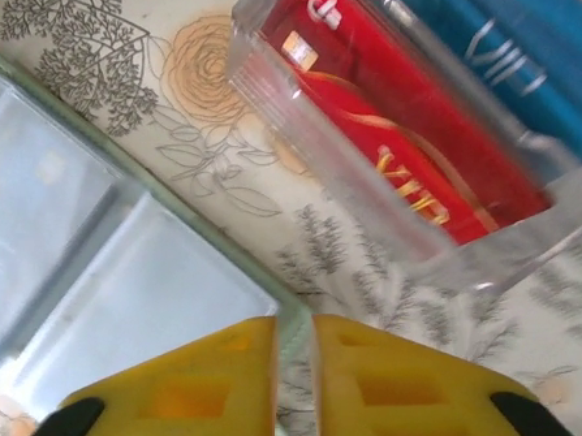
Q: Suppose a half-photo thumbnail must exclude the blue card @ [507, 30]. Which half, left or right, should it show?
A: Left.
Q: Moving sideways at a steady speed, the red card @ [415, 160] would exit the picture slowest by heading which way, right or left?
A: Left.
